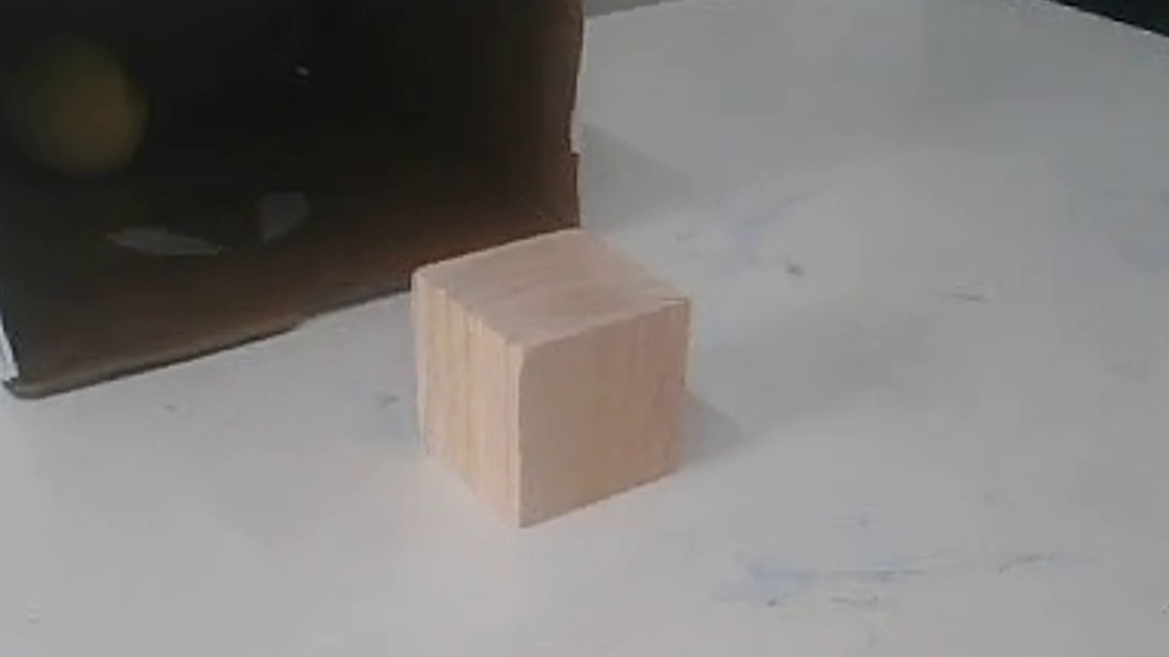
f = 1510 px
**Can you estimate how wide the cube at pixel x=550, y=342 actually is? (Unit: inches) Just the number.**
3.3

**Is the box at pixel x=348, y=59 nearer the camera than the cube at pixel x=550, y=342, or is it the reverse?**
cube

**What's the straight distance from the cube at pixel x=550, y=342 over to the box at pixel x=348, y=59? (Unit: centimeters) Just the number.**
17.6

